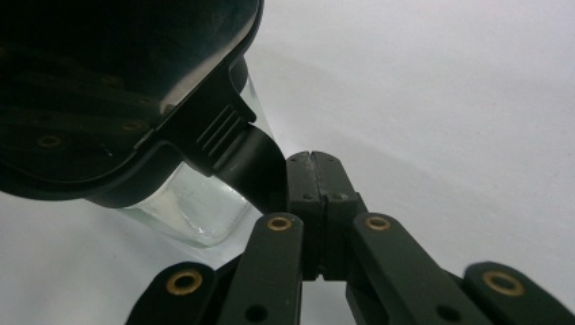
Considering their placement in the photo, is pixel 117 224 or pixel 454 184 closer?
pixel 454 184

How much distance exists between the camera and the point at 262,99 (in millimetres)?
187

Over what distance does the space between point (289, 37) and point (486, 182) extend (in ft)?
0.492

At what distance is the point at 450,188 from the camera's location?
13.4 cm

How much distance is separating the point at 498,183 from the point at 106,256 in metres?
0.204

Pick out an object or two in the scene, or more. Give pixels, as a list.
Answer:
- black lid [137, 88]

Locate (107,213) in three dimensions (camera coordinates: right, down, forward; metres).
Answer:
(-0.109, 0.031, 0.179)

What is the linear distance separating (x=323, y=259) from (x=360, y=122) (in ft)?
0.325

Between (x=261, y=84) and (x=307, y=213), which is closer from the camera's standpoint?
(x=307, y=213)

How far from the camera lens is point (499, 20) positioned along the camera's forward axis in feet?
0.541

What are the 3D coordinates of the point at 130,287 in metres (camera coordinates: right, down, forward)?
(-0.082, 0.066, 0.154)

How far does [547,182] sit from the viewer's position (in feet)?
0.407

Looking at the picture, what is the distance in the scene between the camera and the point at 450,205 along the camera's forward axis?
0.131m

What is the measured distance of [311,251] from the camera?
0.257 feet

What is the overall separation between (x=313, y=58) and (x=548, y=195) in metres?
0.140

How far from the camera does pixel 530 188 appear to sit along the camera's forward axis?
0.125 metres

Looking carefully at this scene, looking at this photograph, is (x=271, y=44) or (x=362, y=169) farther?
(x=271, y=44)

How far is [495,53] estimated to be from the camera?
15.7 centimetres
